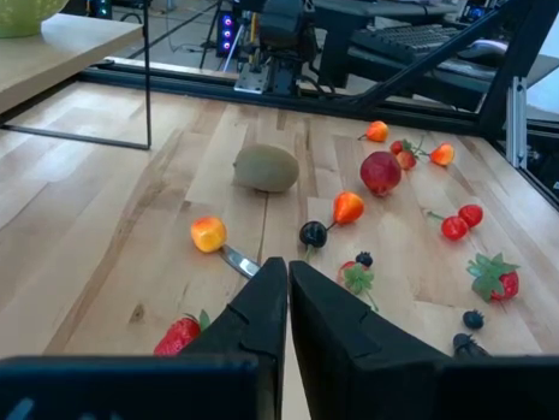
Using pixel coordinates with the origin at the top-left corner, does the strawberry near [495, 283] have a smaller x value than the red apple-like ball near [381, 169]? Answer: no
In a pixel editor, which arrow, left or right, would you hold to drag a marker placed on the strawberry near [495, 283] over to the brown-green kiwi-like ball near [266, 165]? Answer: left
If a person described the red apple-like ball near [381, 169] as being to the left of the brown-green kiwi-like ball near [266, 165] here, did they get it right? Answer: no
